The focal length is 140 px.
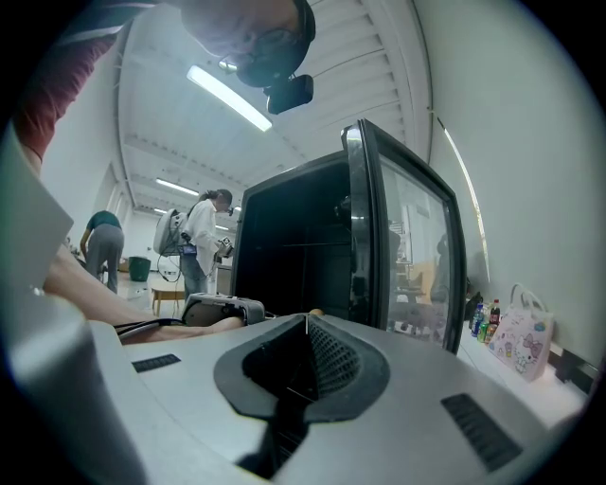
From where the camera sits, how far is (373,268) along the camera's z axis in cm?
14.1

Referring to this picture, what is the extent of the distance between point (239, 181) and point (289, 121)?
2.325 meters

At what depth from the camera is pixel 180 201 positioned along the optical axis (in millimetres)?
4299

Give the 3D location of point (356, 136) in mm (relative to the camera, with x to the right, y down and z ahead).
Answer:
(83, -167, 192)

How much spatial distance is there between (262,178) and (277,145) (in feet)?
4.398

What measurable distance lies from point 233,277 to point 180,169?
426.1 cm

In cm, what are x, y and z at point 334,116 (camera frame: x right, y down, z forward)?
(44.9, -188.5, 174.2)

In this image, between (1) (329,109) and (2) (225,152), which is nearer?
(1) (329,109)

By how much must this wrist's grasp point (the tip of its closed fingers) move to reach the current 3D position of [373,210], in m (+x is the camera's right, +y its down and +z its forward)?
(0.087, -0.087, 0.048)

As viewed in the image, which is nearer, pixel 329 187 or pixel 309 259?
pixel 329 187

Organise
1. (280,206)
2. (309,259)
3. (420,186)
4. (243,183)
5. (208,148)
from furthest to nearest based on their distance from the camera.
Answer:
(243,183), (208,148), (309,259), (280,206), (420,186)

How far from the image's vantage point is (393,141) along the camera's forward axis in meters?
0.201

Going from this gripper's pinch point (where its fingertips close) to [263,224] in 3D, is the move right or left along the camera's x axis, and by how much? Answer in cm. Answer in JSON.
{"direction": "left", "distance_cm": 12.9}

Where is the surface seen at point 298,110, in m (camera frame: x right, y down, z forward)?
(-0.098, -1.923, 1.664)

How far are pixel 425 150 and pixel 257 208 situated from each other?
281.8 cm

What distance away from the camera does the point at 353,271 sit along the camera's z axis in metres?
0.164

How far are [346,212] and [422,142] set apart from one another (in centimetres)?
260.1

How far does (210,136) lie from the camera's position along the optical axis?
78.77 inches

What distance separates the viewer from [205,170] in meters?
2.896

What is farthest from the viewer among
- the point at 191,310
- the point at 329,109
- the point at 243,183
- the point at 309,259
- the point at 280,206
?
the point at 243,183

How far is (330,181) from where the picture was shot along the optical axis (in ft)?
1.055

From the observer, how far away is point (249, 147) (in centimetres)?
239.0

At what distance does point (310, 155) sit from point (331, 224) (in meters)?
2.675

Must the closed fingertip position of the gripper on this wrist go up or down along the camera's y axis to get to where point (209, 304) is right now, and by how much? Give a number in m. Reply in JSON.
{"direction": "down", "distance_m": 0.032}

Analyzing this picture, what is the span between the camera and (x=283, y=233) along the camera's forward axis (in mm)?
514

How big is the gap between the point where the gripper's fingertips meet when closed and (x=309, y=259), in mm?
469
